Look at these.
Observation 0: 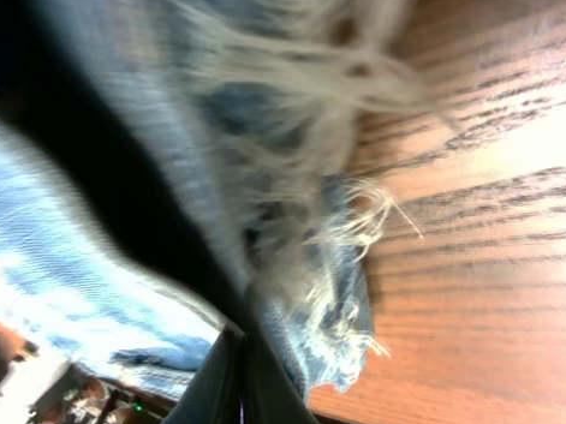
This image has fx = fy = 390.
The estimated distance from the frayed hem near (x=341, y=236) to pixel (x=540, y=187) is 1.6 inches.
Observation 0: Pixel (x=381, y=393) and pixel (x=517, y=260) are 4.9 inches apart.
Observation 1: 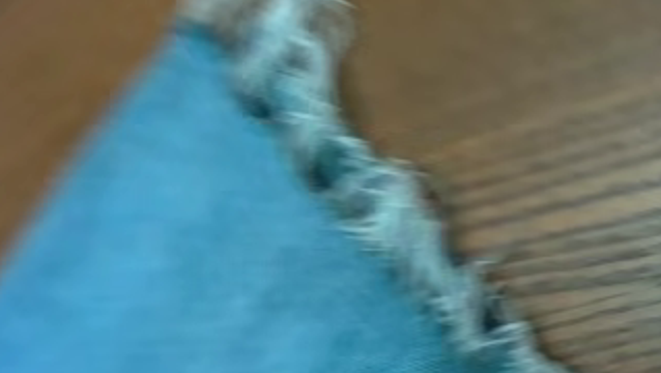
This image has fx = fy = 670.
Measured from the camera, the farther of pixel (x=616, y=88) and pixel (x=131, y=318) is pixel (x=131, y=318).
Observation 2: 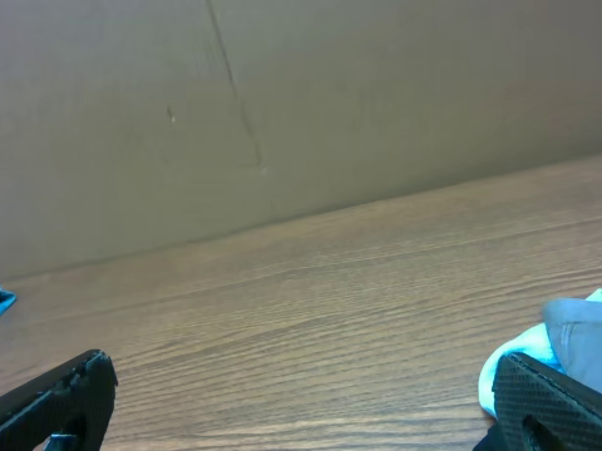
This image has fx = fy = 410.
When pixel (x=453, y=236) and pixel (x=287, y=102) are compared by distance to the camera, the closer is pixel (x=453, y=236).
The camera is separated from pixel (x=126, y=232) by 26.8 inches.
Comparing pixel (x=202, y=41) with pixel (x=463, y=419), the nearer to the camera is pixel (x=463, y=419).
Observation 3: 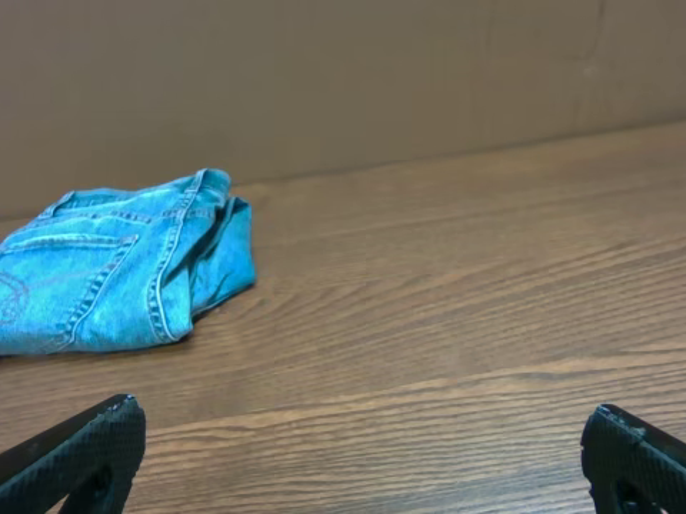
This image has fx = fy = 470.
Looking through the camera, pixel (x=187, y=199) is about 18.0 inches away.
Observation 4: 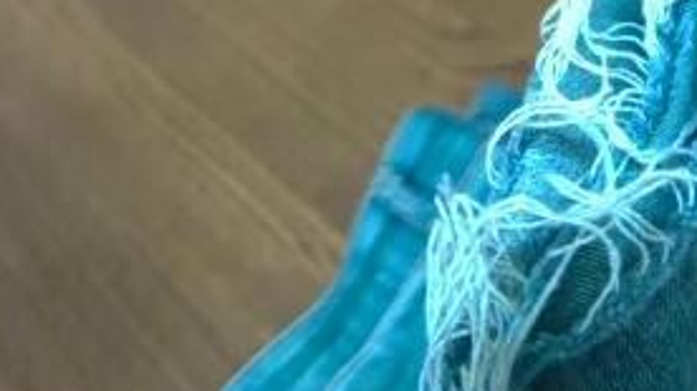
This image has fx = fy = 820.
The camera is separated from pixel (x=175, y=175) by 17.4 inches.
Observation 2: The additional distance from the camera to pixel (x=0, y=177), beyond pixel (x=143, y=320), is 5.7 inches.
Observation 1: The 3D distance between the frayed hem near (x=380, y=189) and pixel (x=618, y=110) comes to 2.3 inches.
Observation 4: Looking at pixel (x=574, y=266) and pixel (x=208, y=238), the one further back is pixel (x=208, y=238).
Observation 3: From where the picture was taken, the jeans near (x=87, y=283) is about 15.2 inches away.
